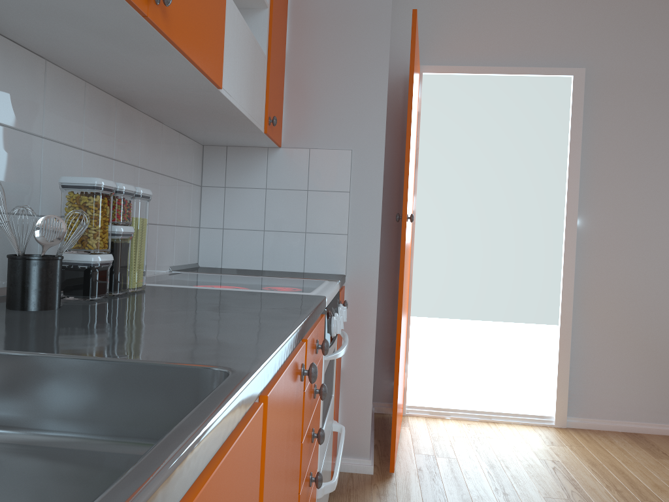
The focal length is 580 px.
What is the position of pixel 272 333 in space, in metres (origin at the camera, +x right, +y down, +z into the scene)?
(-0.07, 0.14, 0.92)

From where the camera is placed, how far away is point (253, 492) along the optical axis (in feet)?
2.22

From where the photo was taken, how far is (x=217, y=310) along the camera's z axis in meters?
1.16

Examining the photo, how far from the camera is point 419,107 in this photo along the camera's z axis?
3387 mm

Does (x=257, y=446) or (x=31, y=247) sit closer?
(x=257, y=446)

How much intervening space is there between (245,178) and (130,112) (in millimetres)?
805

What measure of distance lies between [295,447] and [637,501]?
202 centimetres

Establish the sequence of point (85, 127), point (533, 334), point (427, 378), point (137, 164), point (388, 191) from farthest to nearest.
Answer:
point (533, 334), point (427, 378), point (388, 191), point (137, 164), point (85, 127)

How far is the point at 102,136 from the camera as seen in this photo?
1670 mm

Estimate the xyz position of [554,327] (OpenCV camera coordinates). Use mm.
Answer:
(6420, 2234, 15667)

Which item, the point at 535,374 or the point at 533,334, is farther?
the point at 533,334

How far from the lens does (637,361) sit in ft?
10.8

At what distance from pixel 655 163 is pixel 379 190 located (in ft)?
5.98

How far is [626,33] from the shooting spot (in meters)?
3.30

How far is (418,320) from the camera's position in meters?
15.7

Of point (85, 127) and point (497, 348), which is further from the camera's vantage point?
point (497, 348)

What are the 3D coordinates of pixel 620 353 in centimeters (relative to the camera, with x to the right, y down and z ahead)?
(173, 62, 331)

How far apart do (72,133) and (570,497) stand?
232 centimetres

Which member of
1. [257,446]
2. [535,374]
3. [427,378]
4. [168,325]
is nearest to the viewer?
[257,446]

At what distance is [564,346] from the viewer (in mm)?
3313

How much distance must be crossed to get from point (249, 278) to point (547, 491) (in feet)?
5.14

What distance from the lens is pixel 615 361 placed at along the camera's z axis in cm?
331

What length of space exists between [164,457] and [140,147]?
1.68 meters
